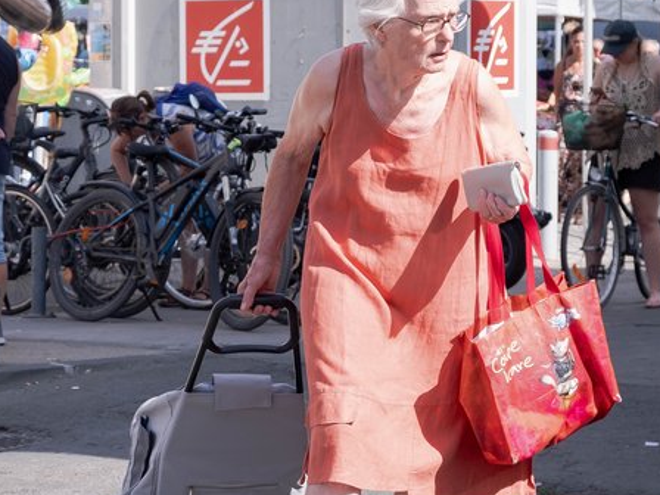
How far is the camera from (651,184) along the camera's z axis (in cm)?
1382

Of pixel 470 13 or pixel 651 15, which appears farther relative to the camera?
pixel 651 15

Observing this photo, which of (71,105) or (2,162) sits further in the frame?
(71,105)

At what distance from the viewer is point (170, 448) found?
18.1 ft

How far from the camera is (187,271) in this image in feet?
42.1

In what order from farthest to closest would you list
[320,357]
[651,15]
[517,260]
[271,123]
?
[651,15], [271,123], [517,260], [320,357]

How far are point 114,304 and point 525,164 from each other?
7.51 m

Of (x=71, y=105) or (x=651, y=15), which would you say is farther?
(x=651, y=15)

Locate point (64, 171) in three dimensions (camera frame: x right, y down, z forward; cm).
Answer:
(-175, -50, 1424)

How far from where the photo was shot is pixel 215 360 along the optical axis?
1133cm

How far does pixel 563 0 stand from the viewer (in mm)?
31025

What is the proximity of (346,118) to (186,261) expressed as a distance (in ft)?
25.0

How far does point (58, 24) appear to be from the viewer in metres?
16.9

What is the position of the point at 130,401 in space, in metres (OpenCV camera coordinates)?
(-0.92, 0.71, 9.97)

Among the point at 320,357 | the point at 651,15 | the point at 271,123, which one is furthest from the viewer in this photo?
the point at 651,15

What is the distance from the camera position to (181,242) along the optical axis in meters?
12.7

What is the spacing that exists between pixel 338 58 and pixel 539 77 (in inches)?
1080

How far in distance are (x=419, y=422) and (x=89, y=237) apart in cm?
774

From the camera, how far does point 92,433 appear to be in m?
9.24

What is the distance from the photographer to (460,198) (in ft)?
17.0

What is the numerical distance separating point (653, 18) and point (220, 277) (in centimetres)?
2378

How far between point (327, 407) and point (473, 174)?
64 cm

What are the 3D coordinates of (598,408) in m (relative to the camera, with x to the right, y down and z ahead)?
(0.65, 0.39, 5.22)
